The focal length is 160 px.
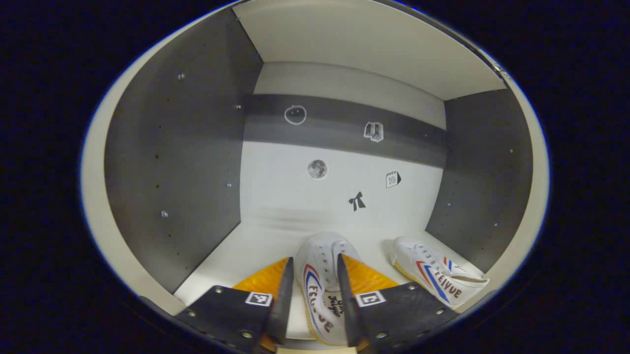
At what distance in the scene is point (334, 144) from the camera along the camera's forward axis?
326mm

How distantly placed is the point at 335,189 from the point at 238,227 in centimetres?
24.8

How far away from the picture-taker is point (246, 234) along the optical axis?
301mm

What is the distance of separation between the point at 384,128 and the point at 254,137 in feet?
0.96

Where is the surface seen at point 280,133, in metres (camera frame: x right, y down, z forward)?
(-0.070, -0.107, 0.307)

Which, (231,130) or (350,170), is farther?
(350,170)

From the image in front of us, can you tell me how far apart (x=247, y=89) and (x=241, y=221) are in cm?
34.4

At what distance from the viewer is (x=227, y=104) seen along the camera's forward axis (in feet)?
0.67

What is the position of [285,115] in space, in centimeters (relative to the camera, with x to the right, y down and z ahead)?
(-5.9, -15.0, 29.6)

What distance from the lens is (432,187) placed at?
14.69 inches

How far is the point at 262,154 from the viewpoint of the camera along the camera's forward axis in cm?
31.5

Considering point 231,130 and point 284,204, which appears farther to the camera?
point 284,204

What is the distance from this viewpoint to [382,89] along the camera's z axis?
0.995ft

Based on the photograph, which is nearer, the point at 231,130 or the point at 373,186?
the point at 231,130

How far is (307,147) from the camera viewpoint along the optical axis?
12.64 inches

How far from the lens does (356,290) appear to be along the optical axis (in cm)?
7.3

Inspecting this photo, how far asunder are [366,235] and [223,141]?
0.39m
